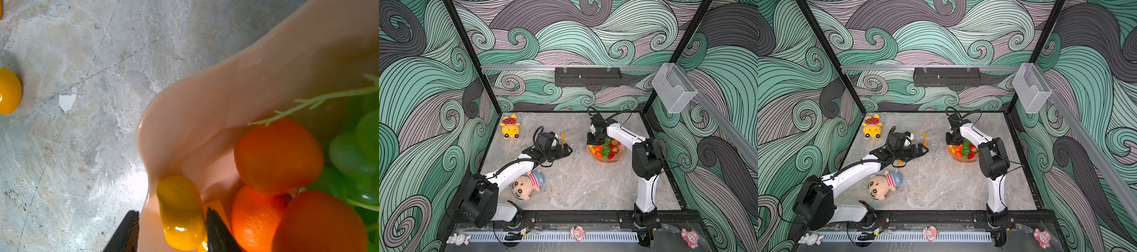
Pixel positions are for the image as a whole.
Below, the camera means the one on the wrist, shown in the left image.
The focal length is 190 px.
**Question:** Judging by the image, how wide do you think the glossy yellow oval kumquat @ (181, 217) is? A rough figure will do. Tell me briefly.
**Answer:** Maybe 22 mm.

